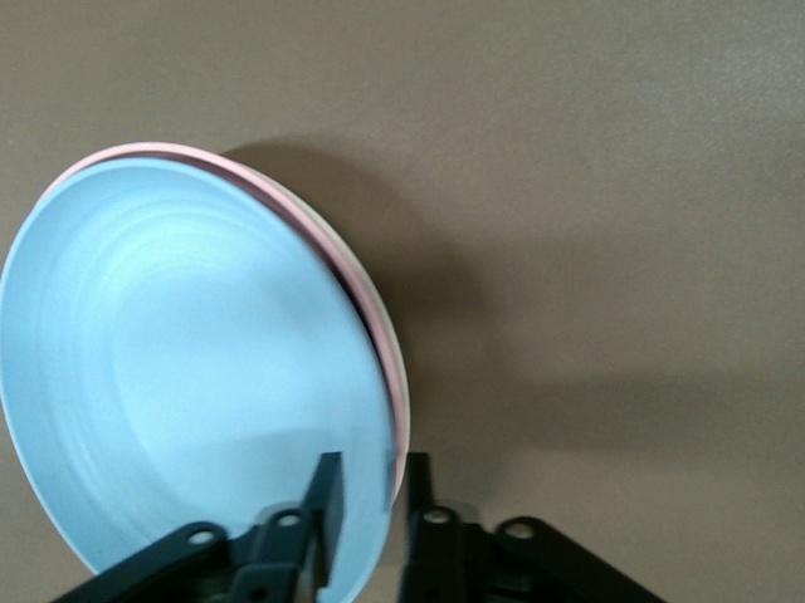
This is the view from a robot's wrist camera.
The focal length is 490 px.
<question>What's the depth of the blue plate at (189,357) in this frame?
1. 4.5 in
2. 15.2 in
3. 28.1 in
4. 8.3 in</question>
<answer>4.</answer>
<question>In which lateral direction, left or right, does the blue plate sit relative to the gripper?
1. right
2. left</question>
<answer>2.</answer>
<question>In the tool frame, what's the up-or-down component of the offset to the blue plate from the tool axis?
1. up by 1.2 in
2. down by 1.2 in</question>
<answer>1.</answer>
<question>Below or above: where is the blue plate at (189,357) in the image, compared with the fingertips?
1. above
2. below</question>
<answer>1.</answer>
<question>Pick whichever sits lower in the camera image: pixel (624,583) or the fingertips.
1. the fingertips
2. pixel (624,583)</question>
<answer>2.</answer>
